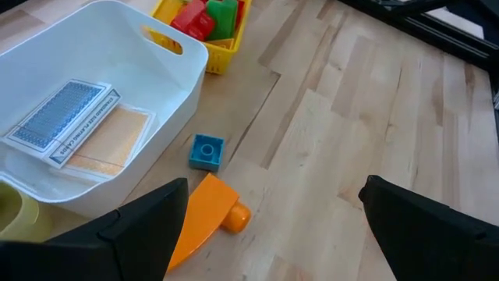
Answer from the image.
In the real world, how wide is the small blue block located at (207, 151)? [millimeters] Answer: The physical width of the small blue block located at (207, 151) comes out to 32 mm.
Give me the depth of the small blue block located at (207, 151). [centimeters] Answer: From where the picture was taken, the small blue block located at (207, 151) is about 27.5 cm away.
